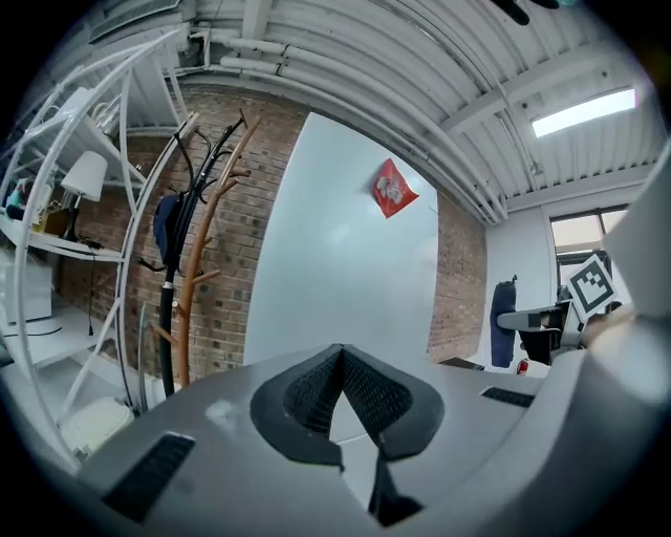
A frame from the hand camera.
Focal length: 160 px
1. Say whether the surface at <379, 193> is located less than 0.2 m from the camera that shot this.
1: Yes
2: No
2: No
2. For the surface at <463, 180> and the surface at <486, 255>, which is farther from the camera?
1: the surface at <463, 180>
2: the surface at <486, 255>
2: the surface at <486, 255>
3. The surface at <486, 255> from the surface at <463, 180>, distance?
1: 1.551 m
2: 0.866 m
1: 1.551 m
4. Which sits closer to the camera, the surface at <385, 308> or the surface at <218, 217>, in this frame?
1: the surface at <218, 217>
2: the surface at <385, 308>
2: the surface at <385, 308>
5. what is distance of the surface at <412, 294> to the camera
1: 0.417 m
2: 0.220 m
1: 0.417 m
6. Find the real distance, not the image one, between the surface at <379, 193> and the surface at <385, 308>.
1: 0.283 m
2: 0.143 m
1: 0.283 m
